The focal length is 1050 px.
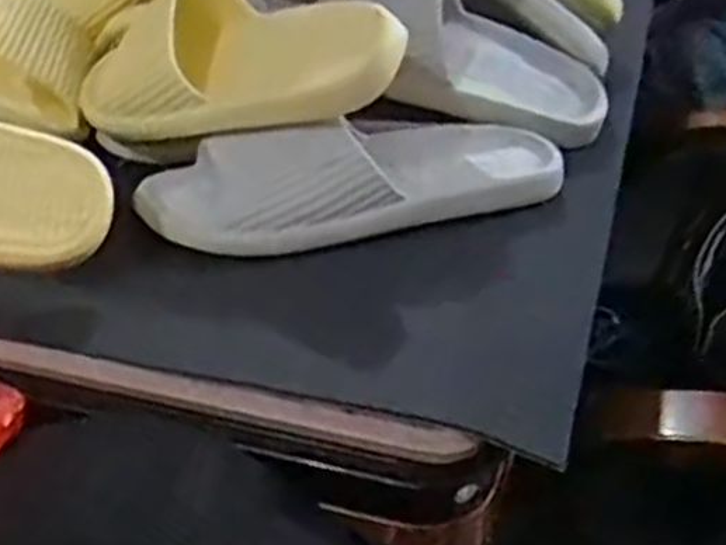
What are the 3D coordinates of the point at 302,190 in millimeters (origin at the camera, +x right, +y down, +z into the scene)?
(-38, -50, 643)

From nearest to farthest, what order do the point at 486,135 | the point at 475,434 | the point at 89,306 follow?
the point at 475,434 → the point at 89,306 → the point at 486,135

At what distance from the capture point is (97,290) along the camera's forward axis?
594 mm

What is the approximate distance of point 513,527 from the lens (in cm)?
91.0

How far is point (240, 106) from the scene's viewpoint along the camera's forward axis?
65.2 centimetres

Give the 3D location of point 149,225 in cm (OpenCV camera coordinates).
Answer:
(-13.4, -3.0, 64.8)

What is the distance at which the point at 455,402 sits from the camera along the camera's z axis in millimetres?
537

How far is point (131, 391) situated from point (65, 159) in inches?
5.62

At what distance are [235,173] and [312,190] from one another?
5.1cm

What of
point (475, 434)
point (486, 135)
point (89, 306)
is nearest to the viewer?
point (475, 434)

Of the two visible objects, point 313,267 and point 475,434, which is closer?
point 475,434

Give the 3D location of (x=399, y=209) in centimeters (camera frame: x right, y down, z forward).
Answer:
(2.2, -3.9, 65.1)

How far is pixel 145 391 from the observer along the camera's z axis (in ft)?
1.759

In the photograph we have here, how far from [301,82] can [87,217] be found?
0.504 ft

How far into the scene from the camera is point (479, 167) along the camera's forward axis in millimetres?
729

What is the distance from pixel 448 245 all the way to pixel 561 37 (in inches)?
9.84

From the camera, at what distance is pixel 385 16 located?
636mm

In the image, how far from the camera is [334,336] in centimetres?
58.2

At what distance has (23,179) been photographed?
58.6cm

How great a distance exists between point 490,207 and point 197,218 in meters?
0.188

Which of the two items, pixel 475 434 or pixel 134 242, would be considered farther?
pixel 134 242

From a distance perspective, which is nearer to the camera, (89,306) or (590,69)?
(89,306)

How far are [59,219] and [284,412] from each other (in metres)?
0.178
